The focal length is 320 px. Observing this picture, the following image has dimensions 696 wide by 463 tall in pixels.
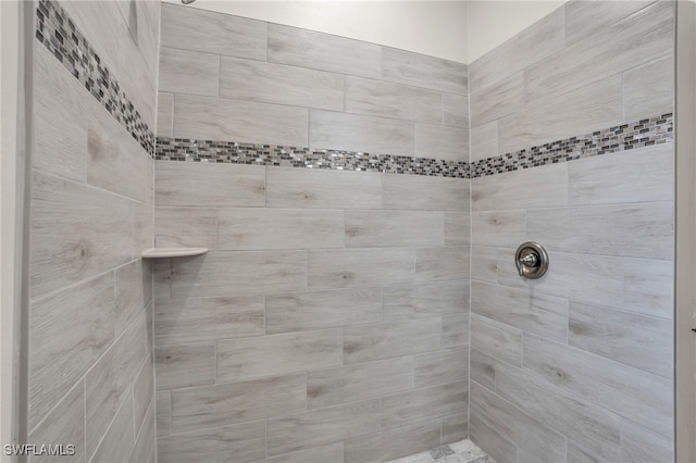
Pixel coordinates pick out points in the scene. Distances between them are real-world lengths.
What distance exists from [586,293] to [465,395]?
90 cm

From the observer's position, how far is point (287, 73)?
1418mm

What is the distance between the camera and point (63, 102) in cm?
54

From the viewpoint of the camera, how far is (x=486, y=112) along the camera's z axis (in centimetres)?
164

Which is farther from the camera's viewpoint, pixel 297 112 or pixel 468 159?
pixel 468 159

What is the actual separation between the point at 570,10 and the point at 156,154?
5.67 ft

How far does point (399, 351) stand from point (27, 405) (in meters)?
1.41

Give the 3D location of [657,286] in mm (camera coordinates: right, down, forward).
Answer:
(970, 172, 1000)

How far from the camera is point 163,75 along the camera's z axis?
4.15 ft

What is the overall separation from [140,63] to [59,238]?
29.9 inches

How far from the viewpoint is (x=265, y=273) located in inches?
54.5

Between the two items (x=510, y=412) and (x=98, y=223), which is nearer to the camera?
(x=98, y=223)

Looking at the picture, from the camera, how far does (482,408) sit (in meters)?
1.66

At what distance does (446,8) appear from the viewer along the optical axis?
1.70m

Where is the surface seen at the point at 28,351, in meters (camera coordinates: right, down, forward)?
(-0.44, 0.17, 0.44)

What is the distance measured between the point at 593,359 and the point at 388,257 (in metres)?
0.88

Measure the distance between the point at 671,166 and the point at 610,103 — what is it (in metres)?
0.30

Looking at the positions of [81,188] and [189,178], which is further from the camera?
[189,178]

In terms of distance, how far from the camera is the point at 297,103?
143cm

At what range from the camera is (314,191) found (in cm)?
145

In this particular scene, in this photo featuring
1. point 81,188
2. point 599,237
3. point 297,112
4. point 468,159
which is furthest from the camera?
point 468,159

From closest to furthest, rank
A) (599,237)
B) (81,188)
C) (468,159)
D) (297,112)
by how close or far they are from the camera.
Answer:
1. (81,188)
2. (599,237)
3. (297,112)
4. (468,159)

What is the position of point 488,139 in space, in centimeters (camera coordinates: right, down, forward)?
(72, -47, 163)
